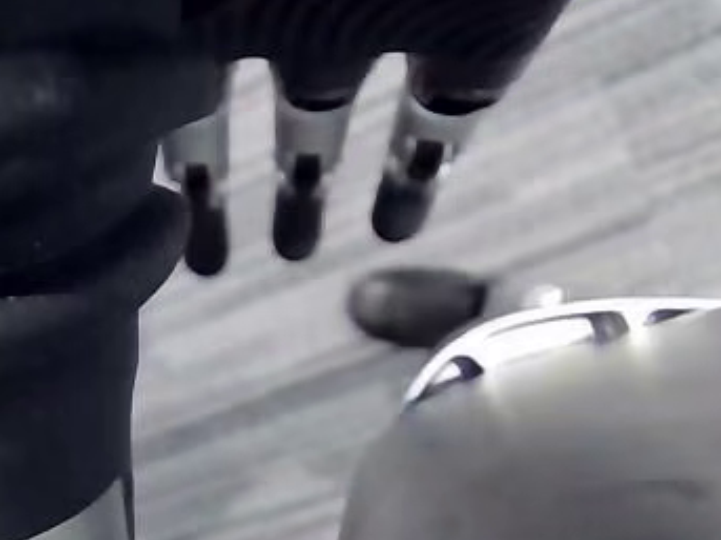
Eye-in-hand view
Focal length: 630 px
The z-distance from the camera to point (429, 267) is 55.5cm.
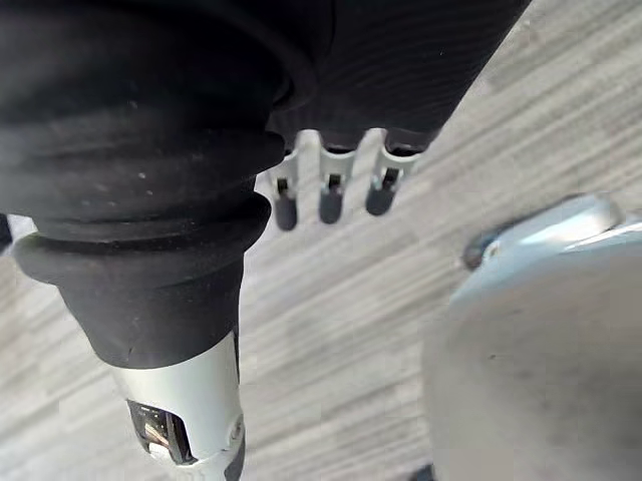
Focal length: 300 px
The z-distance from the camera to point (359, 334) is 53.2cm.
